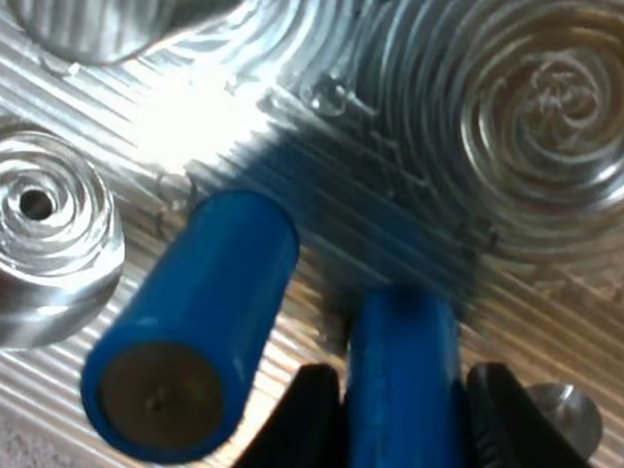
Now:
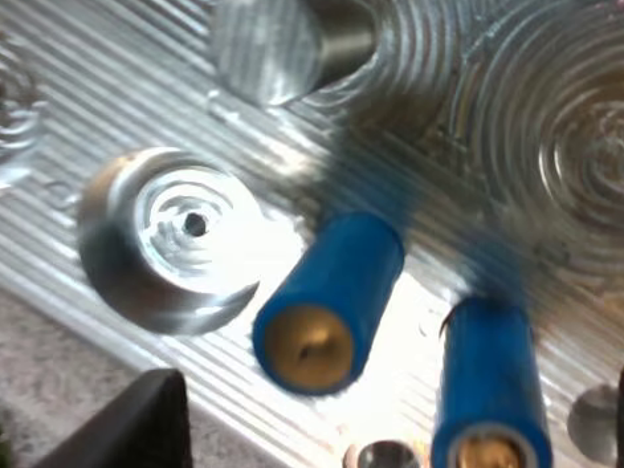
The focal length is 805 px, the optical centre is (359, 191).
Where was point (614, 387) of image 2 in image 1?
[545, 386]
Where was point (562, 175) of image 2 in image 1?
[488, 142]
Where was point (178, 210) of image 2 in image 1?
[11, 187]
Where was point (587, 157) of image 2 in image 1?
[517, 119]
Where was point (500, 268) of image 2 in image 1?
[414, 254]
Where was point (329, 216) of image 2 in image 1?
[203, 196]
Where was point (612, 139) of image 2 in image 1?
[546, 98]
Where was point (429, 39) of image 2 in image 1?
out of view
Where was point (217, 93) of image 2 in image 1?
hidden
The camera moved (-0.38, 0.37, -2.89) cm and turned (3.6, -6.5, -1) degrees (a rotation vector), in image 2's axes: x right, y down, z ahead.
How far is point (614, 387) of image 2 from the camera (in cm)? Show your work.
Same point in image 1: (545, 386)
Lens distortion: small
With the camera's turn undone = (545, 386) rotated by (-3.6, 6.5, 1) degrees = (644, 452)
Parallax in y = 452 - 387 = 65 px
Pixels from centre = 452 - 191 = 261 px
Depth = (focal length × move down - pixels from centre × move ahead) / parallax = (805 × 0.37 - 261 × (-2.89)) / 65 = (297.85 - (-754.29)) / 65 = 1052.14 / 65 = 16.2 cm
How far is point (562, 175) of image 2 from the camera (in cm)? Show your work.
Same point in image 1: (488, 142)
Lens distortion: small
With the camera's turn undone = (488, 142) rotated by (-3.6, 6.5, 1) degrees = (584, 195)
Parallax in x = 584 - 562 = 22 px
Pixels from centre = 584 - 359 = 225 px
Depth = (focal length × move right - pixels from centre × move ahead) / parallax = (805 × (-0.38) - 225 × (-2.89)) / 22 = (-305.9 - (-650.25)) / 22 = 344.35 / 22 = 15.7 cm
